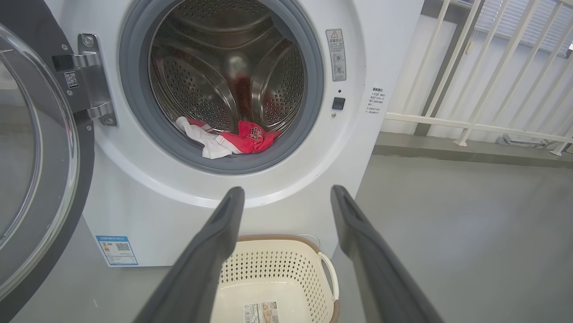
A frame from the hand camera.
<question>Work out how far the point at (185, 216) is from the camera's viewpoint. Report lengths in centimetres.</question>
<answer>That's 47 cm.</answer>
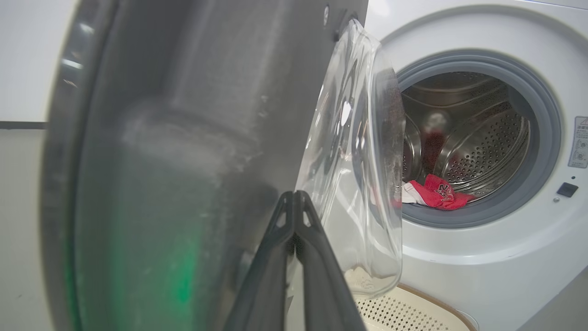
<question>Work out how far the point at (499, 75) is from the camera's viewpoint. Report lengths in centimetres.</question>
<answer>That's 32 cm.</answer>
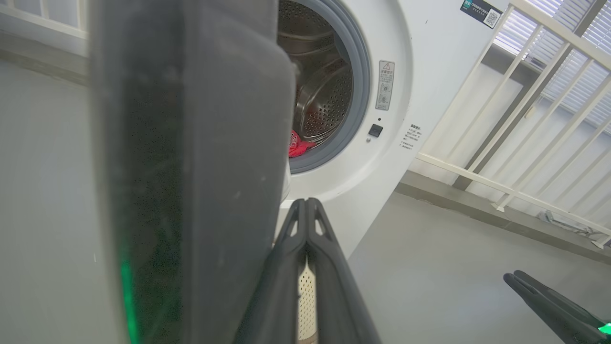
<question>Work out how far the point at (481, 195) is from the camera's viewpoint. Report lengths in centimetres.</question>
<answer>That's 148 cm.</answer>
